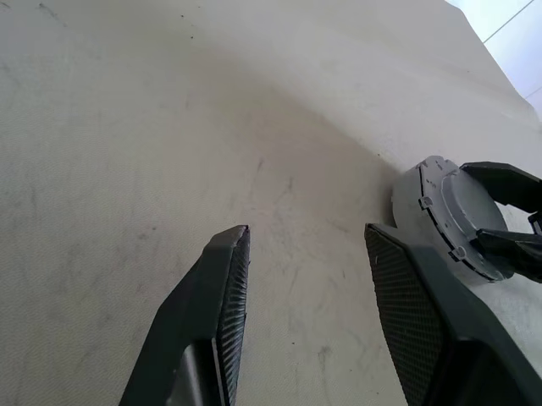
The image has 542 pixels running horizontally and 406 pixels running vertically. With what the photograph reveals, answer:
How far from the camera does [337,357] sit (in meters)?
0.17

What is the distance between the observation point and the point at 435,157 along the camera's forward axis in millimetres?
241

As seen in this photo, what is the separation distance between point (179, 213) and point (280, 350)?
0.08 meters

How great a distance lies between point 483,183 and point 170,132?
0.756 feet

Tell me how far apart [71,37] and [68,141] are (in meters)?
0.08

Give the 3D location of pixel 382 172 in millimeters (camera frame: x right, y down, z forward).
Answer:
(92, -27, 277)

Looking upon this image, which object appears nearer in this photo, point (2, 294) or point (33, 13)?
point (2, 294)

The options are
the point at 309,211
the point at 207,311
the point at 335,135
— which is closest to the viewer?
the point at 207,311

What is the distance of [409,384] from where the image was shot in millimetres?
71

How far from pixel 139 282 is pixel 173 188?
0.05m

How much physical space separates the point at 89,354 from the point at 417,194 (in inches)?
7.79

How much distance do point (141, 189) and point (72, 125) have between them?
0.152ft

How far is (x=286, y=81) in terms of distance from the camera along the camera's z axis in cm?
27.3

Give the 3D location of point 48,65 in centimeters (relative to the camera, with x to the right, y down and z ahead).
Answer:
(-11.6, -7.3, 17.1)

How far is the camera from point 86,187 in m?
0.15

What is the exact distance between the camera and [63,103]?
6.49 inches

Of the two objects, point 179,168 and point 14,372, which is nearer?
point 14,372

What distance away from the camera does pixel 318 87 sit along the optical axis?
11.51 inches

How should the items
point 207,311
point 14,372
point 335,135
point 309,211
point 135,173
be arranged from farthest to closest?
1. point 335,135
2. point 309,211
3. point 135,173
4. point 14,372
5. point 207,311

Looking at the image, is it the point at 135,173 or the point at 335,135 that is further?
the point at 335,135

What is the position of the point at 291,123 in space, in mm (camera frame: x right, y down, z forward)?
(15, -61, 248)

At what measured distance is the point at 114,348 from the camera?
12.4cm

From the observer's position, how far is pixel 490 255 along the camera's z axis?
8.02 inches
